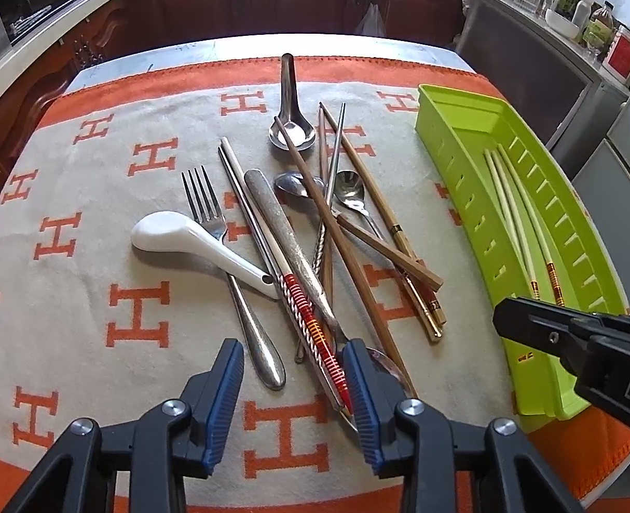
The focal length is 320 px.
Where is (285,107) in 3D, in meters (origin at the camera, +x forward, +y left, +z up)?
(0.280, 0.026, 0.141)

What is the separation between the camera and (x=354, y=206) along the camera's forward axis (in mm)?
236

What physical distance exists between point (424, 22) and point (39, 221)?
1.203 meters

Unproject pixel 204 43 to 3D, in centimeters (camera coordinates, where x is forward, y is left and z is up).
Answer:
(39.2, 16.5, 33.0)

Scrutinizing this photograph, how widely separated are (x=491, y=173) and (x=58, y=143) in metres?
0.467

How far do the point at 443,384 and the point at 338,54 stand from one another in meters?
0.421

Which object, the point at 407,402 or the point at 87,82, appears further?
the point at 87,82

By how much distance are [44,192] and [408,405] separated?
0.340 meters

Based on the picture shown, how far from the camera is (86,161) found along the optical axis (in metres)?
0.247

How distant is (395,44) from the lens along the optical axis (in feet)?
1.422

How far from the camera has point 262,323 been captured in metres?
0.188

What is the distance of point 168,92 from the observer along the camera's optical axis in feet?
1.012

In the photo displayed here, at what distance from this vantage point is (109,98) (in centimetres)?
30.4

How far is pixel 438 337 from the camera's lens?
0.186m

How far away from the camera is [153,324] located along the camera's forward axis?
179mm

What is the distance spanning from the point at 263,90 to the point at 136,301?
25.5 centimetres

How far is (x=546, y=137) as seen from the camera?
2.004ft

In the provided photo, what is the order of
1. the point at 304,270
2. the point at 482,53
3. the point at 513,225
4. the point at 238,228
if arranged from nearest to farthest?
1. the point at 304,270
2. the point at 238,228
3. the point at 513,225
4. the point at 482,53

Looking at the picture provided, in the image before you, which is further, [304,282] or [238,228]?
[238,228]

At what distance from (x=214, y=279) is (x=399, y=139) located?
21.4cm

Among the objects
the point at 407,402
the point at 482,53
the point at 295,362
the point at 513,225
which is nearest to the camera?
the point at 407,402

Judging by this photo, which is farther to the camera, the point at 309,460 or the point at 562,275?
the point at 562,275

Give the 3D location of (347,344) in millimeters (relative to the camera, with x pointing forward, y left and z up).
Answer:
(118, -13, -33)
